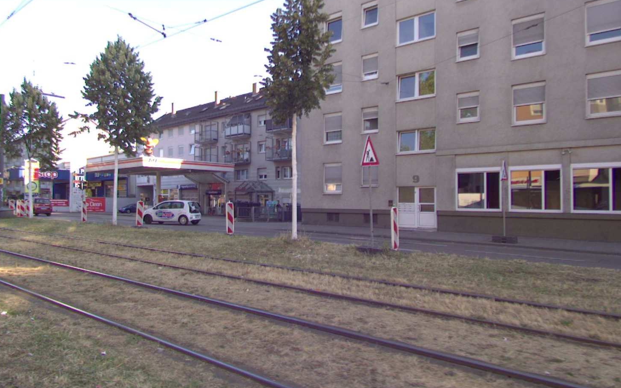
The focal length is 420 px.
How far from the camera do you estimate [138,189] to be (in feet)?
208

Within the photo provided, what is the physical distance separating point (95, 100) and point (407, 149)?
1539 cm

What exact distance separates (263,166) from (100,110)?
3037cm

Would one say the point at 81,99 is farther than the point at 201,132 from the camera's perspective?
No

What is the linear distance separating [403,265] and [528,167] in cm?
1144

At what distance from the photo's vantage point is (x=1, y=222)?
81.2ft

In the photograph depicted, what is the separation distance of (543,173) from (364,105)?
8.66 m

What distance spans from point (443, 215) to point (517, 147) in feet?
13.4

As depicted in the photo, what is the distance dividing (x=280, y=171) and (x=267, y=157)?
2.47 metres

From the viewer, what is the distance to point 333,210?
23.4 m

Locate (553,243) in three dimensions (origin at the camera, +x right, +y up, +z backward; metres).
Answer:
(8.98, -1.79, -16.92)

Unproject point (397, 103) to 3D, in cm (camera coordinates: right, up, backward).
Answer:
(424, 439, -2160)

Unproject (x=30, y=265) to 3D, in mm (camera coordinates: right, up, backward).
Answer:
(-6382, -1588, -9105)

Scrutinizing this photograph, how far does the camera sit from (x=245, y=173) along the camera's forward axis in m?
48.5

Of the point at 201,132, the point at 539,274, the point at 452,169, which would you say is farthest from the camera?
the point at 201,132

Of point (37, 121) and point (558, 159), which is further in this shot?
point (37, 121)

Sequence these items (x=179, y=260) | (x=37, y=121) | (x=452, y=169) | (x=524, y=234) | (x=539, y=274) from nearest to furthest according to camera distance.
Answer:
(x=539, y=274), (x=179, y=260), (x=524, y=234), (x=452, y=169), (x=37, y=121)

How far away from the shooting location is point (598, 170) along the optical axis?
1709 centimetres

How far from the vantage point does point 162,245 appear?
525 inches

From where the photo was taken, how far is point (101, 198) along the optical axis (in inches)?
2678

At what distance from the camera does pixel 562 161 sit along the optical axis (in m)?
17.6

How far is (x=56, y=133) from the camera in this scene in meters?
23.7

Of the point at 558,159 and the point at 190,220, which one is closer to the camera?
the point at 558,159
